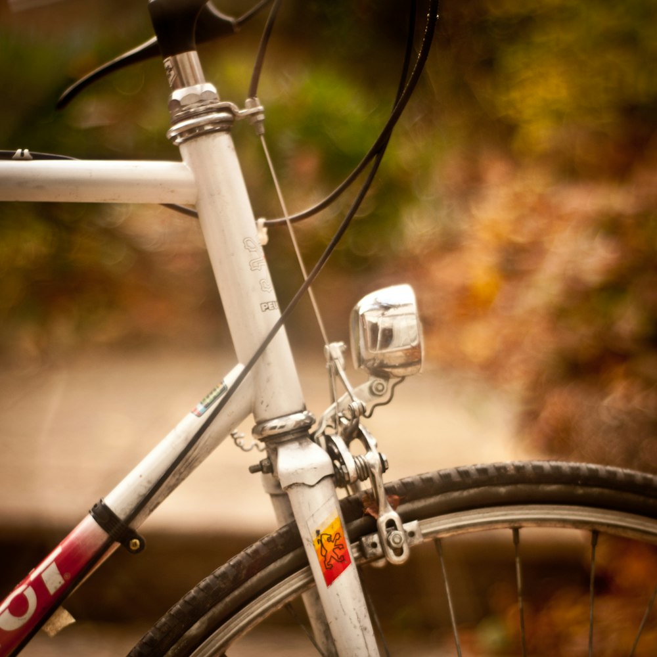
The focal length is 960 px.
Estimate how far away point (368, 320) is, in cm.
64.5
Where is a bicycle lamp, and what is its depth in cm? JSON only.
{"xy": [387, 333], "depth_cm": 64.0}
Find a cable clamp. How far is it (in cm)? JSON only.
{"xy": [117, 528], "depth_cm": 64.5}
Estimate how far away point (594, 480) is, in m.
0.670
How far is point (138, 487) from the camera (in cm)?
64.7
